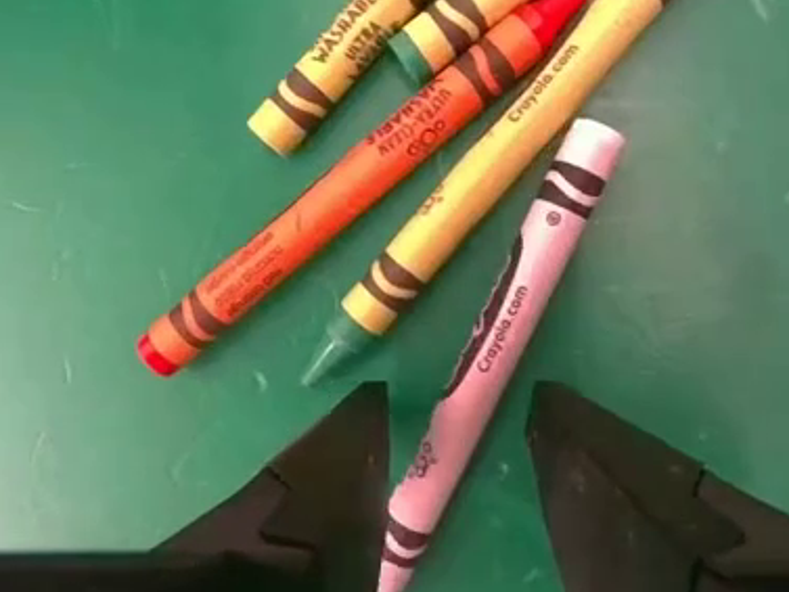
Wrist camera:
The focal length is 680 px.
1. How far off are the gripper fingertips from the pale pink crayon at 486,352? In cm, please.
1.3 cm
